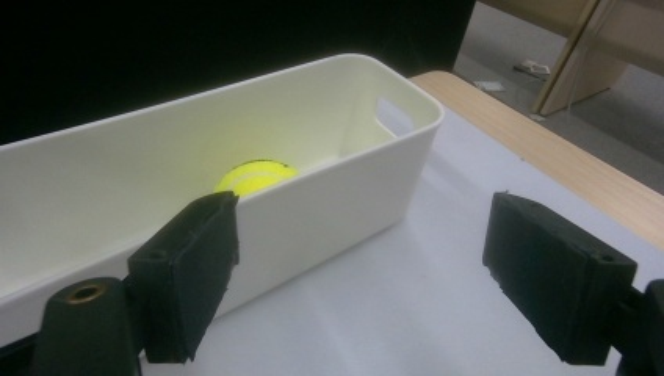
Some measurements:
- deeper object, the point at (639,105) vs the yellow tennis ball at (256,177): point at (639,105)
- deeper object, the point at (375,300) vs the point at (254,55): point at (254,55)
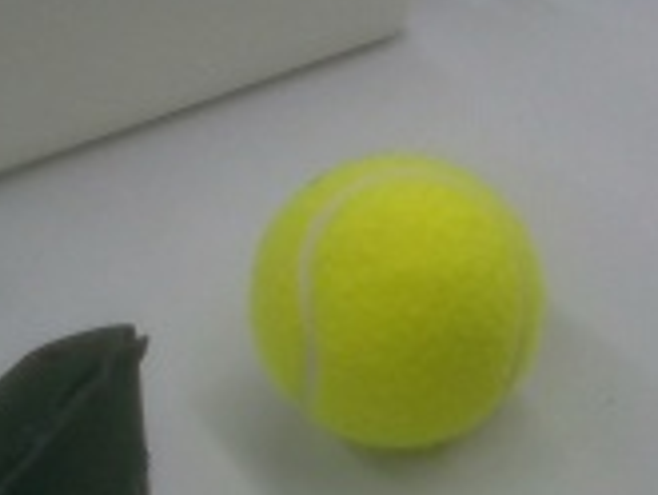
- deeper object, the point at (608,293) vs the ball at (396,301): point at (608,293)
- deeper object, the point at (636,117) vs the point at (269,361): point at (636,117)
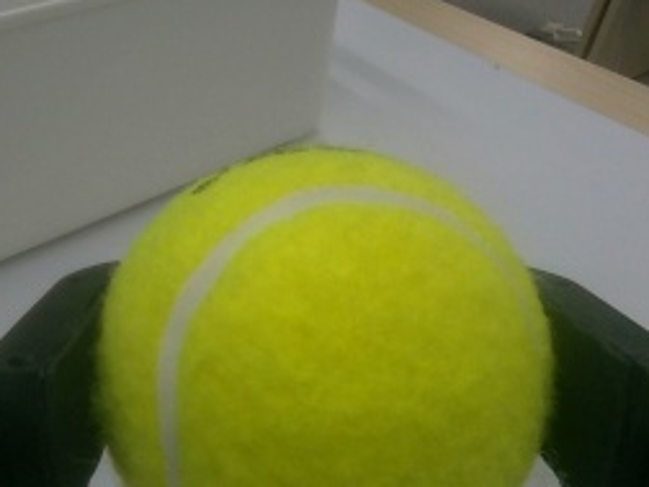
- deeper object, the point at (78,243) vs the ball at (323,364): point at (78,243)
- deeper object, the point at (1,148) vs the point at (271,287): point at (1,148)
